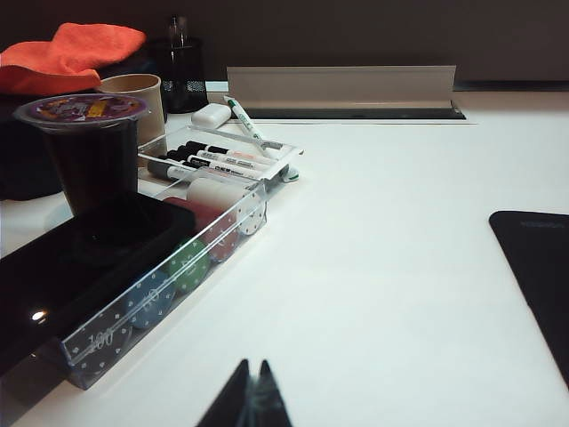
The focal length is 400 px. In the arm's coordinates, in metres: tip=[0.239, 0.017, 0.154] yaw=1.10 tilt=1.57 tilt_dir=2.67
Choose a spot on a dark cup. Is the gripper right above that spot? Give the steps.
Dark cup: pixel (88, 156)
Spot straight below the gripper: below the image
Offset right in the image: about -0.148 m
Offset up in the image: about 0.221 m
Image right, in the arm's axes = (cos(yaw), sin(yaw)) = (cos(1.10), sin(1.10)) = (0.454, 0.891)
Image up, in the arm's axes = (-sin(yaw), cos(yaw)) = (-0.891, 0.454)
Move = offset right * image right + offset up * image up = -0.148 * (0.454, 0.891) + 0.221 * (-0.891, 0.454) = (-0.264, -0.032) m
Goal = tip + move = (0.239, 0.017) + (-0.264, -0.032) = (-0.025, -0.015) m
Length of the move = sqrt((-0.264)^2 + (-0.032)^2) = 0.266 m
Lined up (within 0.02 m)? 0.266 >= 0.02, so no
